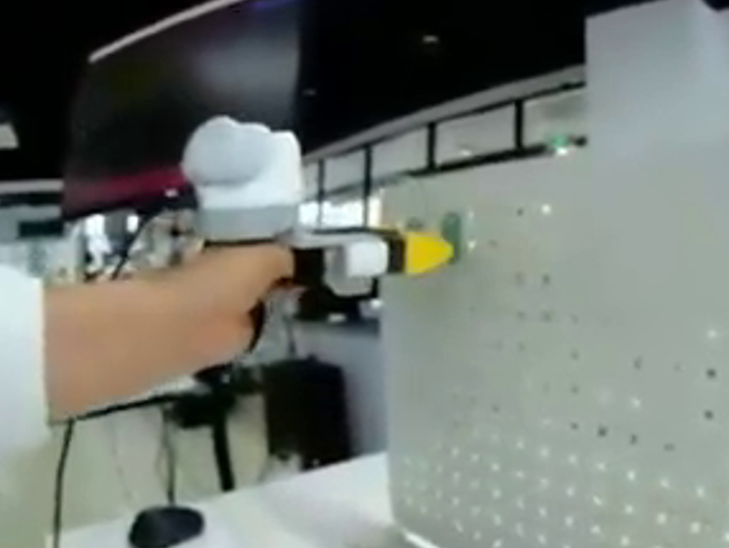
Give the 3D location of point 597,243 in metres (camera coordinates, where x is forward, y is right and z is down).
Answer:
(0.330, 0.151, -0.022)

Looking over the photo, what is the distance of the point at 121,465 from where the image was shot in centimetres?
281.5

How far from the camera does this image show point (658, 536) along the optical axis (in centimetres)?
28.3

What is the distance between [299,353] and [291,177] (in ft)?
9.311

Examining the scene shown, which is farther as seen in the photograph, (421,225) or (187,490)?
(187,490)

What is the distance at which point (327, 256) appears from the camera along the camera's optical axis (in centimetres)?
35.2

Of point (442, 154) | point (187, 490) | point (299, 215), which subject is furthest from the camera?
point (442, 154)

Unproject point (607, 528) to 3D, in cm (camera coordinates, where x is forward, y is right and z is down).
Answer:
(31.8, 16.3, 17.9)

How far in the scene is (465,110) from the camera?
450.7cm

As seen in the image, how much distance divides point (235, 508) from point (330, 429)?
213.5 centimetres

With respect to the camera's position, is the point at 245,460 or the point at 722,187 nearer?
the point at 722,187

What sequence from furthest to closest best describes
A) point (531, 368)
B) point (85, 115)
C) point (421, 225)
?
point (85, 115) → point (421, 225) → point (531, 368)

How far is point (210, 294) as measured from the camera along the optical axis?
31.9cm

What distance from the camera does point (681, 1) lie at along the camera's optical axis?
2.306 m

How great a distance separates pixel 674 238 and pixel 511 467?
0.226 m

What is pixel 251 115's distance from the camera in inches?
31.39

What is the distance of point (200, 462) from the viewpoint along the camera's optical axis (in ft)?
9.149

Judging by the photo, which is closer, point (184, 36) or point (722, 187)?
point (722, 187)

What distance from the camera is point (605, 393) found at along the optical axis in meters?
0.324

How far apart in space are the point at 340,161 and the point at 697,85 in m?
3.766

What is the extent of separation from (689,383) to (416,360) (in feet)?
0.890

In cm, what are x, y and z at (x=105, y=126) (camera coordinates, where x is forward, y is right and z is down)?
(93.3, -51.3, -28.6)

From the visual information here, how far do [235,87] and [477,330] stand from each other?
0.594 metres
